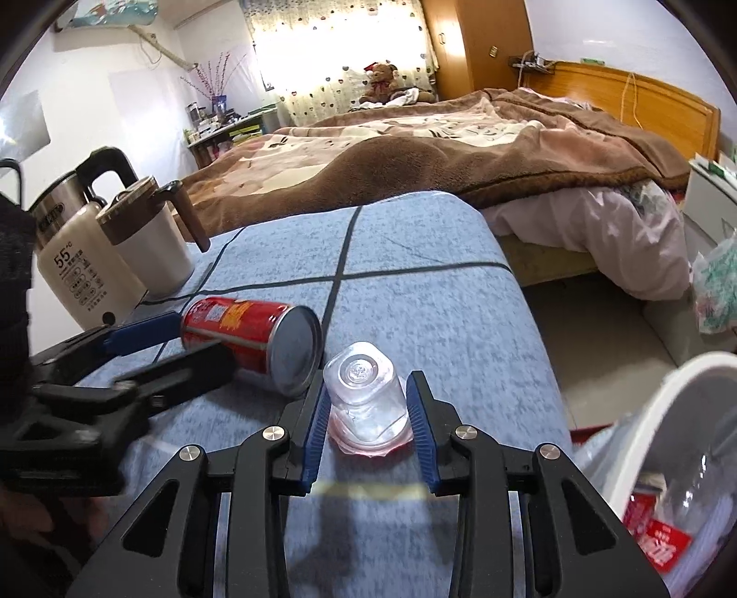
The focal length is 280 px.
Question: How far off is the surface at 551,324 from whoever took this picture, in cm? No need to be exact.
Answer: I'd say 62 cm.

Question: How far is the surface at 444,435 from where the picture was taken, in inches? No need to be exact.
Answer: About 3 in.

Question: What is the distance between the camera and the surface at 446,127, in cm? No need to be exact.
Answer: That's 87 cm.

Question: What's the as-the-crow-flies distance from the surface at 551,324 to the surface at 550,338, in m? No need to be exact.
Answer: Approximately 0.05 m.

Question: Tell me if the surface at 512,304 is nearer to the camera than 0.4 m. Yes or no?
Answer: yes

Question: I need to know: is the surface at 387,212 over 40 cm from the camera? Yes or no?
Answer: no

